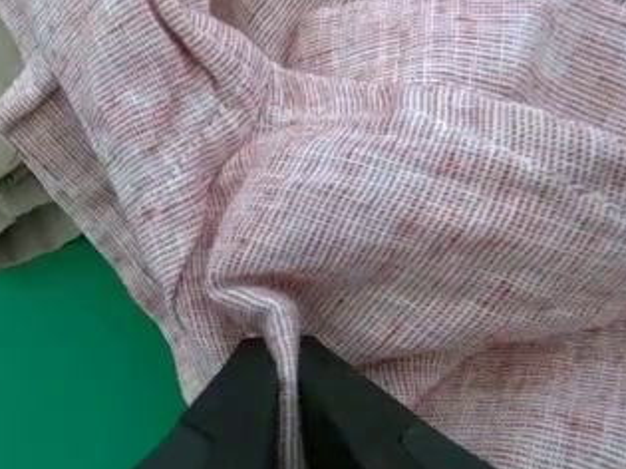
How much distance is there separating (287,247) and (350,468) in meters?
0.041

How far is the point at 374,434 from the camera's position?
0.073 metres

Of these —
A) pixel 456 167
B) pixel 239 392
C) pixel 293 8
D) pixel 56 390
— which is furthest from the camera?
pixel 56 390

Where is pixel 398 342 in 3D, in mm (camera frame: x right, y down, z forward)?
(15, 20, 120)

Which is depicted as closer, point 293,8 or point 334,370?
point 334,370

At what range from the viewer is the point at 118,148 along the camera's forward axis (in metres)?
0.113

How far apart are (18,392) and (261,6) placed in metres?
0.148

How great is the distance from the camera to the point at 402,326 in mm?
119

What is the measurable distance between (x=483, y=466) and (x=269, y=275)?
1.87 inches

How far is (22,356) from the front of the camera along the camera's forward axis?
20.6cm

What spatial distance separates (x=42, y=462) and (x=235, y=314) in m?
0.139

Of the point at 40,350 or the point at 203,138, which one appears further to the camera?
the point at 40,350

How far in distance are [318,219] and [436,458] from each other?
0.151 ft

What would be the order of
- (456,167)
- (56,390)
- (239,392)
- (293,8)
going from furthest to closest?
(56,390) → (293,8) → (456,167) → (239,392)

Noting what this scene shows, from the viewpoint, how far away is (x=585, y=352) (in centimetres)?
14.9

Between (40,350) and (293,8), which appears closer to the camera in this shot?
(293,8)

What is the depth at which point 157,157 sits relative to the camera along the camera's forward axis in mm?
112

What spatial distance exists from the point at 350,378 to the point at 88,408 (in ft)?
0.475

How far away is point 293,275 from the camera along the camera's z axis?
0.106 m

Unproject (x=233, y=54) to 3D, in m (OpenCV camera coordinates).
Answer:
(-0.014, -0.031, 0.114)

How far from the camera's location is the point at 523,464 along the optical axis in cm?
14.0

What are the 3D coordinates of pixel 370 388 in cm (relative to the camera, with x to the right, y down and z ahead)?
(0.7, 2.0, 8.6)

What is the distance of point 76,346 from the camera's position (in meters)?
0.206
